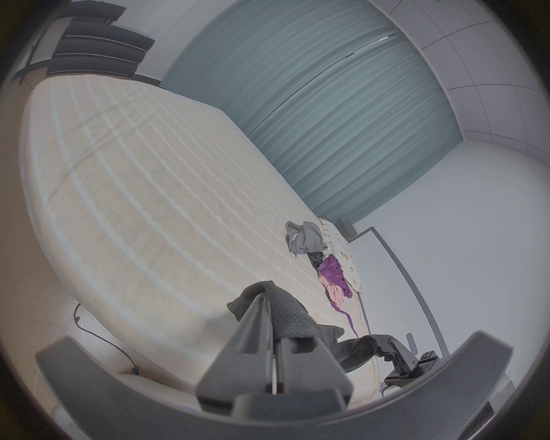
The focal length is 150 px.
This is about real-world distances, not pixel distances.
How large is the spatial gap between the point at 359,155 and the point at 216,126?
4.871 ft

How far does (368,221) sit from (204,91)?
8.505ft

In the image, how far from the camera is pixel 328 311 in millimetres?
569

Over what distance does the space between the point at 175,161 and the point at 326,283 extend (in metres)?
0.802

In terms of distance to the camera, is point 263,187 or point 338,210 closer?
point 263,187

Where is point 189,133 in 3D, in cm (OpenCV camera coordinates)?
(-35.1, -35.7, 51.2)

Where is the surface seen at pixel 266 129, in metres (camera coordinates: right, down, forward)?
(-0.085, -1.000, 1.501)

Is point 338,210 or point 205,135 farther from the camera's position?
point 338,210

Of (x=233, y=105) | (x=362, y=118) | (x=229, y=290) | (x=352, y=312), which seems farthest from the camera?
(x=233, y=105)

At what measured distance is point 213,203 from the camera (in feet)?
1.375

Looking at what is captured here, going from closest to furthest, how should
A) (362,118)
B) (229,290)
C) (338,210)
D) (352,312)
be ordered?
(229,290), (352,312), (362,118), (338,210)

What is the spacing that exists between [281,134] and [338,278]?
150.7cm

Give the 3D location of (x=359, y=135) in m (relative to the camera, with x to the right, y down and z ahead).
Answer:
(0.944, -0.927, 1.370)

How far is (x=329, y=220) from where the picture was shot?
189.5 cm

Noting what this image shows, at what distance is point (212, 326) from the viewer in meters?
0.223

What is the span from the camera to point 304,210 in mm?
1299

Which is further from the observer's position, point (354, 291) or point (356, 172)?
point (356, 172)

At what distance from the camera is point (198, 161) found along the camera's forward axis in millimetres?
470

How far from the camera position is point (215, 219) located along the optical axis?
390mm

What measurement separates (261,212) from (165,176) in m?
0.382

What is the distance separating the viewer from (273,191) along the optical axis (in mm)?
914

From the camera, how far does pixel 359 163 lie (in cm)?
150.7

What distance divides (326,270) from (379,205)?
1.560m
